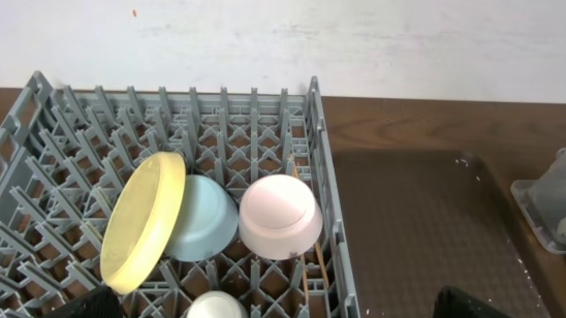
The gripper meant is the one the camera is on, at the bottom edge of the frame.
Seen from the wrist camera, the light blue bowl near (203, 232) is offset from the fingertips by 3 inches to the left.
The axial distance from the jaws to the light blue bowl near (203, 232) is 11 inches.
The distance from the fingertips to the white bowl near (280, 210) is 13 inches.
